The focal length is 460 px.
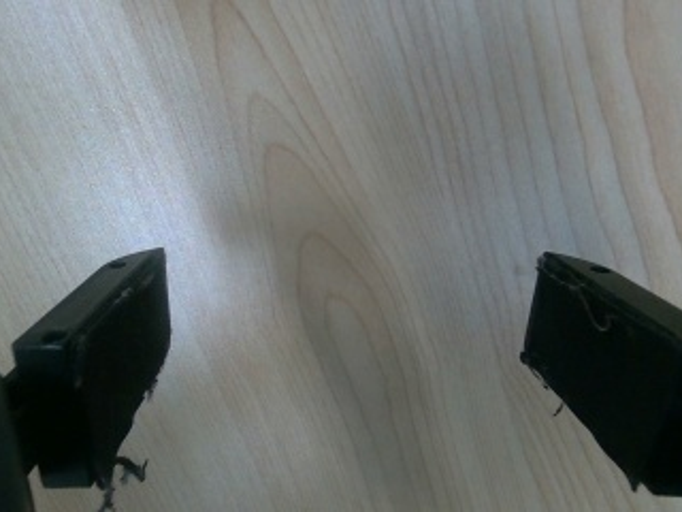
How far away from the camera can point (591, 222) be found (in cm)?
15.7

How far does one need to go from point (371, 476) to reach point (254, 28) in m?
0.152

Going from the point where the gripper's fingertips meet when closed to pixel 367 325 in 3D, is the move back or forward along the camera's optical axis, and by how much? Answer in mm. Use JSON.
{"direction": "forward", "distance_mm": 42}

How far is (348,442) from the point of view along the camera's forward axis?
162 millimetres

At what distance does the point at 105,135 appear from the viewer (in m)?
0.133

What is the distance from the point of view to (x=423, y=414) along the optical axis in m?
0.163

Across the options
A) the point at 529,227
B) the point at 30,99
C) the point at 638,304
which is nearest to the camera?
the point at 638,304

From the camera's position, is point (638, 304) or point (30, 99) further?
point (30, 99)

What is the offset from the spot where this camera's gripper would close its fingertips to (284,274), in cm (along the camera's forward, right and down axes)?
(3.5, -1.7, -0.1)

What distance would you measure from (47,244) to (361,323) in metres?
0.102

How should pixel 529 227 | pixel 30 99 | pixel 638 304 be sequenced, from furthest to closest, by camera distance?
pixel 529 227
pixel 30 99
pixel 638 304

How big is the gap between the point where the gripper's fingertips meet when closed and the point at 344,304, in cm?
4.0

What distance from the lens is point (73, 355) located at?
0.061m

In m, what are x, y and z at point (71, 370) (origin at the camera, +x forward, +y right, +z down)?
(0.060, -0.037, 0.016)

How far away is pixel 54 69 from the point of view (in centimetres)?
12.7

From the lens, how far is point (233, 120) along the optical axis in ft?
0.449

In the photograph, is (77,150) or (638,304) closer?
(638,304)

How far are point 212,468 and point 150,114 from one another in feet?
0.390

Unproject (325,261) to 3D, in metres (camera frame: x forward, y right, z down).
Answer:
(0.149, -0.005, 0.002)

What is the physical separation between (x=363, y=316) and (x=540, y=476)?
9.1cm

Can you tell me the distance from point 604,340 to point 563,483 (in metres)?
0.124

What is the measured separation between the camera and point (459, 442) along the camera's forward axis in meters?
0.167

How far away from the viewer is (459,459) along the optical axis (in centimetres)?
16.9

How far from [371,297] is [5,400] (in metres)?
0.110

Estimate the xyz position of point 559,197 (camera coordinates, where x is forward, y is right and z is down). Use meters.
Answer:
(0.154, 0.069, -0.019)

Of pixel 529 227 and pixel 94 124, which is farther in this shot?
pixel 529 227

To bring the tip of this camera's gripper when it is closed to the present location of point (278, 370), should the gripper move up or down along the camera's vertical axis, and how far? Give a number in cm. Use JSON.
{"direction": "down", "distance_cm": 3.2}
